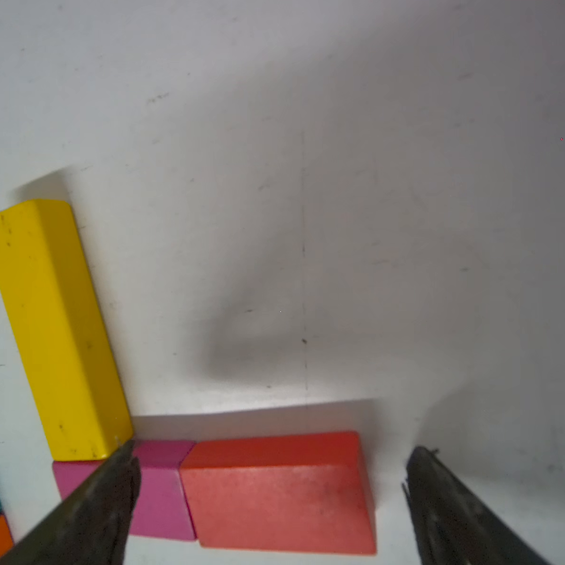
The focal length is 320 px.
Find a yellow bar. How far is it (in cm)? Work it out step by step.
Position in the image: (30, 233)
Edges: (17, 343), (101, 319)
Apparent size = √((101 - 17)² + (343 - 319)²) = 87 px
Physical size ≈ 3.2 cm
Distance from the camera = focal length · physical size / apparent size = 320 · 3.2 / 87 = 11.8 cm
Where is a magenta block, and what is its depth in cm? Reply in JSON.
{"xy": [162, 518], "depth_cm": 11.6}
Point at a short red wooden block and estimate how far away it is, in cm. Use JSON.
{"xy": [276, 492], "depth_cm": 10.1}
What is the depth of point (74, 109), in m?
0.113
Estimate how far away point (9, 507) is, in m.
0.166
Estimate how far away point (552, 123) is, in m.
0.080
